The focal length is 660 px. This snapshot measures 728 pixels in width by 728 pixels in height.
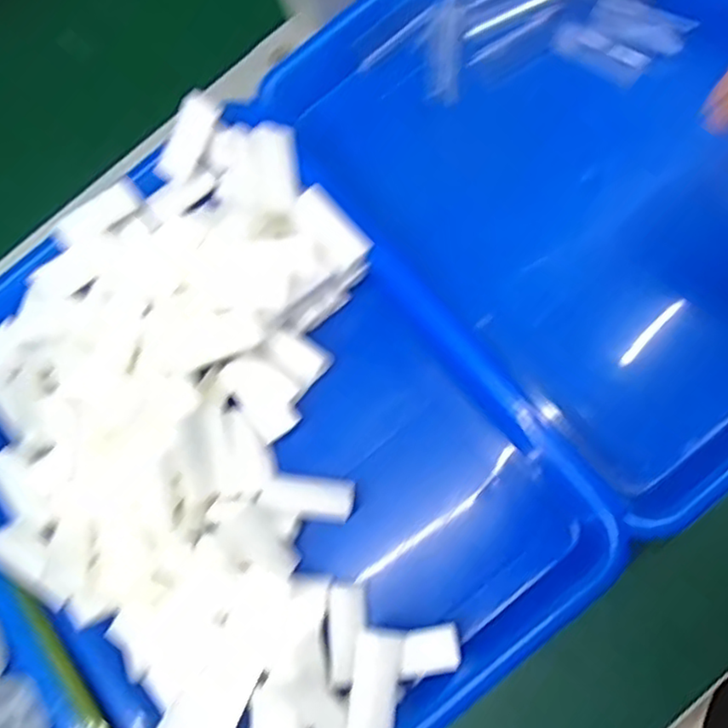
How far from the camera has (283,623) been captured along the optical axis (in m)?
0.324

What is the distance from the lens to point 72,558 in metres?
0.327

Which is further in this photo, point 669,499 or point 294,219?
point 294,219

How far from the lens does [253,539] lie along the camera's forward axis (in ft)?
1.087

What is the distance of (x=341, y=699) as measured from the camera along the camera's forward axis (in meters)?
0.309

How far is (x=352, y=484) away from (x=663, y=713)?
0.641 feet

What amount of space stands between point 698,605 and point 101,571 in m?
0.305

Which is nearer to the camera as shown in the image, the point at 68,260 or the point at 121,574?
the point at 121,574

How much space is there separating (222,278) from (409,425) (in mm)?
123

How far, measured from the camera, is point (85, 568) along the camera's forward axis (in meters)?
0.326

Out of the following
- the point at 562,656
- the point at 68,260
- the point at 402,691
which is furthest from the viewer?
the point at 68,260

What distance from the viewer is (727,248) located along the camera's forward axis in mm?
386

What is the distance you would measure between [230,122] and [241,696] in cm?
30.0

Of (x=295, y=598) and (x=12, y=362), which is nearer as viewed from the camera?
(x=295, y=598)

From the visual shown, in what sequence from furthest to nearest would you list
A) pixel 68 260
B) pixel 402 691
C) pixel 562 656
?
pixel 68 260 → pixel 562 656 → pixel 402 691

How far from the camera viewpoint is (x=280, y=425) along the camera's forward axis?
34.7 centimetres

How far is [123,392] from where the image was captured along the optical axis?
346 mm

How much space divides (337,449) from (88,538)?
0.418ft

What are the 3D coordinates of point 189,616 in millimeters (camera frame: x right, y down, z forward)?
(-83, 121, 321)

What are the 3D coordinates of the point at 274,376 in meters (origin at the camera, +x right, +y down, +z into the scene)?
(-0.047, 0.007, 0.353)

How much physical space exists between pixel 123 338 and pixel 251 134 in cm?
12.8

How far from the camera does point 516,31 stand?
0.379 metres

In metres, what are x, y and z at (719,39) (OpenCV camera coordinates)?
(0.194, -0.177, 0.352)
